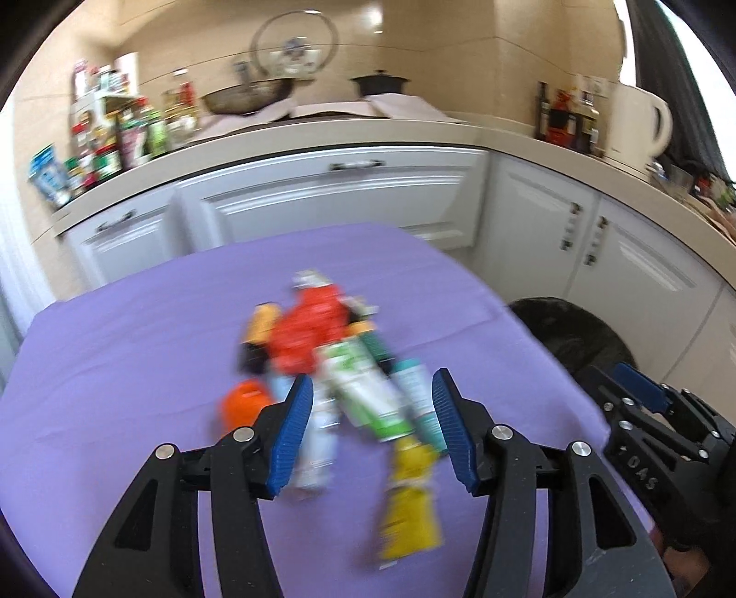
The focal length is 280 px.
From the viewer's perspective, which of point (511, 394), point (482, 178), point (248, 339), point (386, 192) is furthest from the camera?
point (482, 178)

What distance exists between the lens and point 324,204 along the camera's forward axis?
597 millimetres

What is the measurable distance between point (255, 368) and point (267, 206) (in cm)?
45.1

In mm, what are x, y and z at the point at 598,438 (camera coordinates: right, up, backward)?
(180, -103, -152)

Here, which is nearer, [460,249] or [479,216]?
[479,216]

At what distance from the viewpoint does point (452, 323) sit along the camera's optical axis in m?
0.264

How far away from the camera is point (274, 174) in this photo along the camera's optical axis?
1.686 ft

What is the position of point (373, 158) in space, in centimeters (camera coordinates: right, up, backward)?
(0.4, 33.8, -56.9)

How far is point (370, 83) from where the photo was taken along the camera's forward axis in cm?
69.5

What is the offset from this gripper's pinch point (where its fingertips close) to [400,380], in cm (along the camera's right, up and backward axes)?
(2.2, -2.0, -8.0)

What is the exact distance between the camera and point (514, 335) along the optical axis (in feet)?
0.814

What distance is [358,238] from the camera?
411 millimetres

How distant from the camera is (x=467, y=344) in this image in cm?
24.2

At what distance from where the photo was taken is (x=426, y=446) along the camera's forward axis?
0.521ft

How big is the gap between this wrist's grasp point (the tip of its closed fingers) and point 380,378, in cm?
6.2

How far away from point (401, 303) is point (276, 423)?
21.9 centimetres

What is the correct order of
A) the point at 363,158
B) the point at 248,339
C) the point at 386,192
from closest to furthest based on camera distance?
the point at 248,339 < the point at 363,158 < the point at 386,192

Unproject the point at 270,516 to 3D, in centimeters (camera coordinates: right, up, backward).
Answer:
(-6.2, -12.7, -13.0)

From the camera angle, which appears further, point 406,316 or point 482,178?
point 482,178

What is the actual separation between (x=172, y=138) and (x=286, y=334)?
2.416ft

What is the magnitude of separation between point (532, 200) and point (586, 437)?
0.634m

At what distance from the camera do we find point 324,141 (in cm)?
53.6

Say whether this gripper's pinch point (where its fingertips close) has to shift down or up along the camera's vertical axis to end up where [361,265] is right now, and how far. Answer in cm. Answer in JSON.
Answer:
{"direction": "up", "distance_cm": 8.8}

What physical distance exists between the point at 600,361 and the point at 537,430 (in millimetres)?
312

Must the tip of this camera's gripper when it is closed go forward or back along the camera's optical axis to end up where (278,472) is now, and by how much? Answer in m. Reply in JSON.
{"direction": "back", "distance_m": 0.064}

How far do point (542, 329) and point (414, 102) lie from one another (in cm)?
76.5

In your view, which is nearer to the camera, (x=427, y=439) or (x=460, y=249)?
(x=427, y=439)
